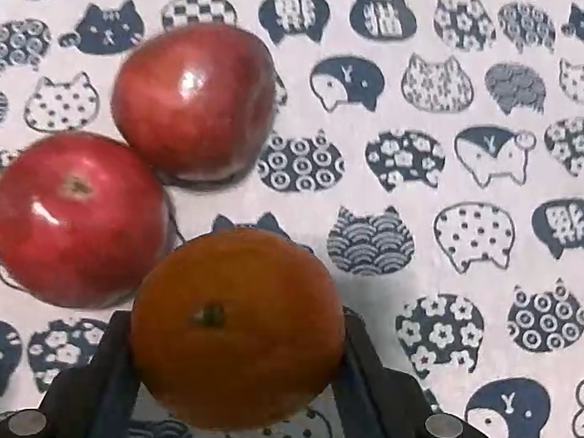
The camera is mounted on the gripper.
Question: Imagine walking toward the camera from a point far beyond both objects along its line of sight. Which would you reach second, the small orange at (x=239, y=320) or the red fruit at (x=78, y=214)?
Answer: the small orange

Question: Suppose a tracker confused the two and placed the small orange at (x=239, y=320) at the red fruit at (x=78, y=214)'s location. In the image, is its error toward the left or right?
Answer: left

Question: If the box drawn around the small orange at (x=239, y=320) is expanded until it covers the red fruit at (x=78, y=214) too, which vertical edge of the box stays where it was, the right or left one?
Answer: right

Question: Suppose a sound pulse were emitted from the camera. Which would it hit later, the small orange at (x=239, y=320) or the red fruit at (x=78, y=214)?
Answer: the red fruit

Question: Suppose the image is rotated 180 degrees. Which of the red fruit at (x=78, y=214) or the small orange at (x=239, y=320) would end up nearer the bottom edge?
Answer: the red fruit

